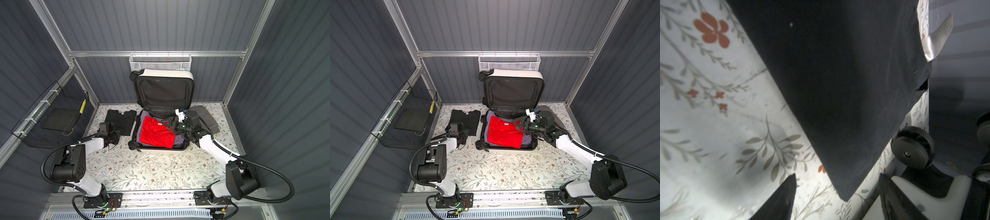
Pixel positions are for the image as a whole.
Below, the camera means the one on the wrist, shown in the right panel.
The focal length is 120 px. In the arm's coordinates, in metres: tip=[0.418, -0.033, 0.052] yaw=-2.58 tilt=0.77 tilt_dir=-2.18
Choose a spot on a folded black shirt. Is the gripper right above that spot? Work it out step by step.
Folded black shirt: pixel (842, 86)
Going straight down, the gripper lands at: (810, 161)
Offset right in the image ~ 0.018 m
Offset up in the image ~ 0.067 m
Image right, in the arm's axes = (cos(yaw), sin(yaw)) = (cos(-2.58), sin(-2.58)) = (-0.846, -0.533)
Image up, in the arm's axes = (-sin(yaw), cos(yaw)) = (0.533, -0.846)
Move = offset right * image right + offset up * image up = 0.018 * (-0.846, -0.533) + 0.067 * (0.533, -0.846) = (0.020, -0.066) m
Goal = tip + move = (0.418, -0.033) + (0.020, -0.066) = (0.438, -0.099) m
Distance to move = sqrt(0.020**2 + (-0.066)**2) = 0.069 m
Lined up (within 0.02 m)? 0.069 >= 0.02, so no
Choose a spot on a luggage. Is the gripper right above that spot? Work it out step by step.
Luggage: pixel (928, 191)
Going straight down, the gripper lands at: (810, 161)
Offset right in the image ~ 0.157 m
Offset up in the image ~ -0.080 m
Image right, in the arm's axes = (cos(yaw), sin(yaw)) = (cos(-2.58), sin(-2.58)) = (-0.846, -0.533)
Image up, in the arm's axes = (-sin(yaw), cos(yaw)) = (0.533, -0.846)
Move = offset right * image right + offset up * image up = 0.157 * (-0.846, -0.533) + (-0.080) * (0.533, -0.846) = (-0.175, -0.016) m
Goal = tip + move = (0.418, -0.033) + (-0.175, -0.016) = (0.243, -0.049) m
Distance to move = sqrt((-0.175)**2 + (-0.016)**2) = 0.176 m
Lined up (within 0.02 m)? 0.176 >= 0.02, so no
